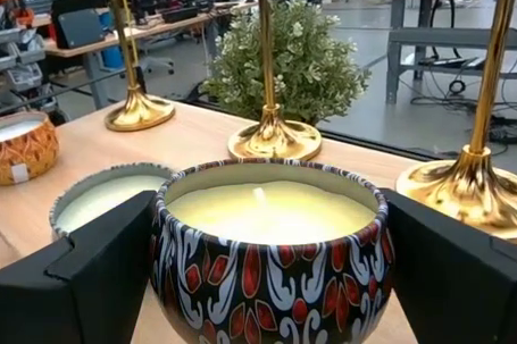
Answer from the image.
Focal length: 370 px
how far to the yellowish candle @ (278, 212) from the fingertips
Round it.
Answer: Approx. 1 cm.
